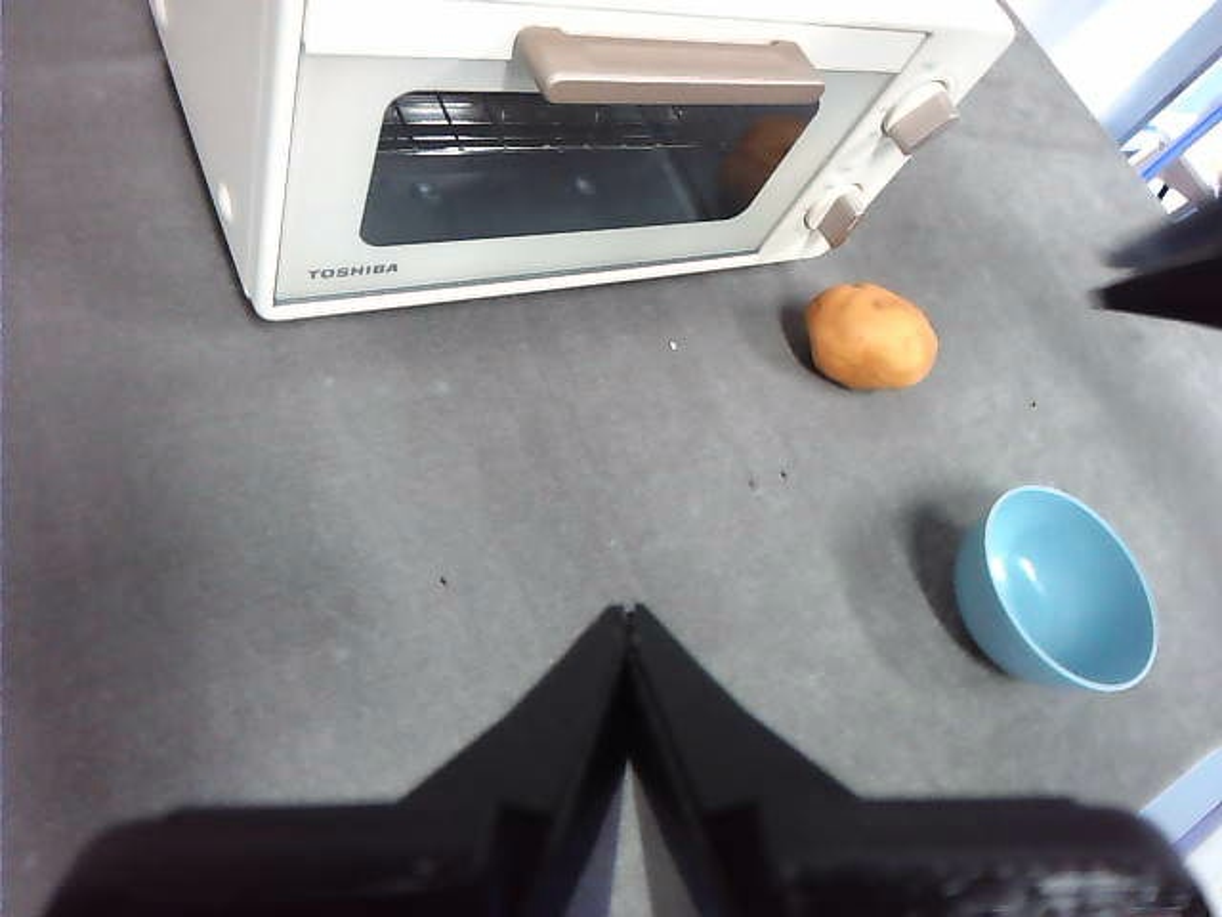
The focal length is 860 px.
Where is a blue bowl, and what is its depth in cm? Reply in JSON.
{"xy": [1051, 587], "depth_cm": 53.6}
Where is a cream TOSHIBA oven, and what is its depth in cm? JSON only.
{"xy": [405, 151], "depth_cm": 33.7}
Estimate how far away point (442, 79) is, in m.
0.311
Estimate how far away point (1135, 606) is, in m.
0.504
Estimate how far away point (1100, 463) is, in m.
0.638
